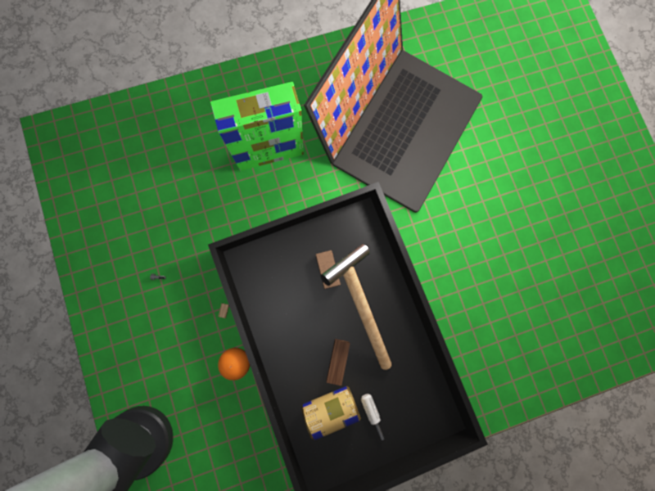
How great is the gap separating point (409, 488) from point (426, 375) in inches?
39.21

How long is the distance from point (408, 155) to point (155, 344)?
2.426 ft

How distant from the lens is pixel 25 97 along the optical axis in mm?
1693

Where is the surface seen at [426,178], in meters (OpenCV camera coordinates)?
(0.241, -0.163, 0.902)

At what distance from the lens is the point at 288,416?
0.821m

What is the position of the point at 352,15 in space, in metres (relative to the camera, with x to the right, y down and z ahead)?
(0.123, -1.133, 1.821)

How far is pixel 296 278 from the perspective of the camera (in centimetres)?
86.4

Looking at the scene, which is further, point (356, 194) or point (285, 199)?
point (285, 199)

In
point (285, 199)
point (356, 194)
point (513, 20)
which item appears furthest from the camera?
point (513, 20)

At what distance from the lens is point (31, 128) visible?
88.9 cm

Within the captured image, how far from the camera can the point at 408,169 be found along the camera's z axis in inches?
35.54

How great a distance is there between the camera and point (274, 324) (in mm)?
847

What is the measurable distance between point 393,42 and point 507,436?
160.0cm

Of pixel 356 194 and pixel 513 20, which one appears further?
pixel 513 20

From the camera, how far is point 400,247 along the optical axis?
811 millimetres

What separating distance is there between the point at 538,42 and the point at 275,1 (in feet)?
4.399

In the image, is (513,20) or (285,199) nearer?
(285,199)

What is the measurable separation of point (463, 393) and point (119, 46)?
6.660ft

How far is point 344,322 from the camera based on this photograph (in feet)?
2.804

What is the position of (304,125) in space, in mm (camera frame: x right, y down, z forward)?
(-58, -299, 919)

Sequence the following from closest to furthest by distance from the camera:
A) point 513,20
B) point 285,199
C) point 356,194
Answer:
point 356,194 → point 285,199 → point 513,20

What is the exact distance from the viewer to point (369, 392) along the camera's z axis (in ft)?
2.742

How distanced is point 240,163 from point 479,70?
2.172ft
